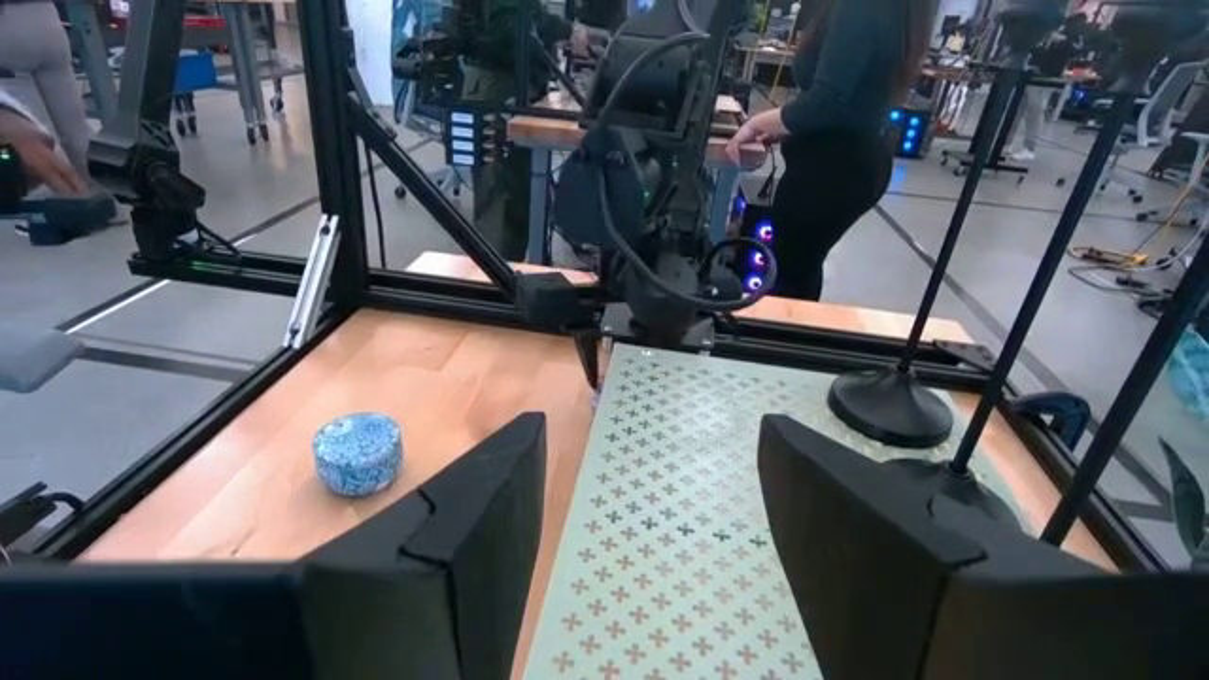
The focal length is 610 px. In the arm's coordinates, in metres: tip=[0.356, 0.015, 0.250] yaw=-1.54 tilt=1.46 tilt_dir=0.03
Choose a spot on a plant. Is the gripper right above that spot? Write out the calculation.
Plant: pixel (1185, 488)
Where the gripper would land: below the picture
Error right in the picture ≈ 0.259 m
Error up in the picture ≈ 0.125 m
Picture right, in the arm's axes = (cos(yaw), sin(yaw)) = (cos(-1.54), sin(-1.54)) = (0.031, -1.000)
Picture up, in the arm's axes = (-sin(yaw), cos(yaw)) = (1.000, 0.031)
Move = error right · picture right + error up · picture up = 0.259 · (0.031, -1.000) + 0.125 · (1.000, 0.031) = (0.133, -0.255) m
New position = tip + move = (0.356, 0.015) + (0.133, -0.255) = (0.489, -0.240) m
Length of the move = √(0.133² + (-0.255)²) = 0.288 m
Lined up (within 0.02 m)? 0.288 ≥ 0.02, so no
